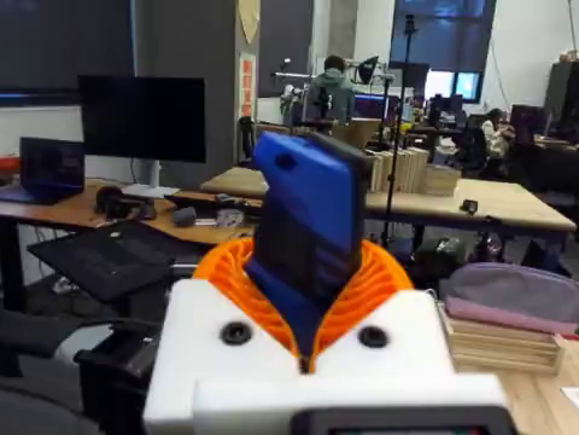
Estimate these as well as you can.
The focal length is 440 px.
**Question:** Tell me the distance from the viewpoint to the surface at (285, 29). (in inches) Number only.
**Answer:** 208.9

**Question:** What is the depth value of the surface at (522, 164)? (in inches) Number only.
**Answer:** 202.9

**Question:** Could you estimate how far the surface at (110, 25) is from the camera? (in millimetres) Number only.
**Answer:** 2758

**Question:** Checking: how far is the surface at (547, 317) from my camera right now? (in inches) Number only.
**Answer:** 29.1

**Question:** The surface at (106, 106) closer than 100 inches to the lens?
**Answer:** Yes.

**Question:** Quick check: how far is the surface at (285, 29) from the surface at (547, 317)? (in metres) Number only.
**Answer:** 5.201

